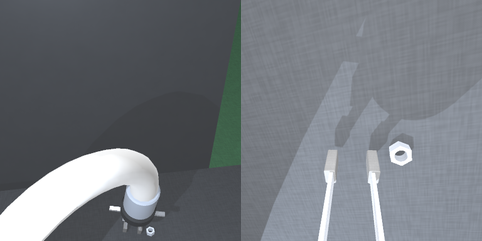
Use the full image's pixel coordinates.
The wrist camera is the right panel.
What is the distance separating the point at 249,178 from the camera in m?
0.17

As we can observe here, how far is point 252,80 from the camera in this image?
130 mm

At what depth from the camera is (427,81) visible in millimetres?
123

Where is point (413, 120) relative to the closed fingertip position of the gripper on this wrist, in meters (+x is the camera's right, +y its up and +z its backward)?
(0.058, 0.035, 0.002)

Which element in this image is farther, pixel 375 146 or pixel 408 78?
pixel 375 146

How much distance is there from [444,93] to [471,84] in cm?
2.1

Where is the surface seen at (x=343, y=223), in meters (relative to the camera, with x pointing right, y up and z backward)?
(-0.025, -0.140, -0.188)

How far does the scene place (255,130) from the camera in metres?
0.15

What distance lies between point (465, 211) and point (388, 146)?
0.390 feet

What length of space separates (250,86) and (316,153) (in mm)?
96

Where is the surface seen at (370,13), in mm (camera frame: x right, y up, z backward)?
(7, 83, -109)

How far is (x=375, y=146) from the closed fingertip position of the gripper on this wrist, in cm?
2.6

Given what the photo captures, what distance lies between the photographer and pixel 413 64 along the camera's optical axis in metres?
0.12

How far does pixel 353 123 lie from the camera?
0.457ft

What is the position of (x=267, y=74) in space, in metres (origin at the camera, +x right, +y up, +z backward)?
(-0.090, 0.044, -0.128)

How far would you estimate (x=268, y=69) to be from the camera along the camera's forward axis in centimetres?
12.6

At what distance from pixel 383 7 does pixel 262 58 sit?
0.11 meters

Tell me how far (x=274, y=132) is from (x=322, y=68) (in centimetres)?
9.0

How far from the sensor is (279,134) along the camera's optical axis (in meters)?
0.15

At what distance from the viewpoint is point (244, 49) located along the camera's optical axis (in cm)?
12.1

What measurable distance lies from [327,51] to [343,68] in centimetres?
2.0
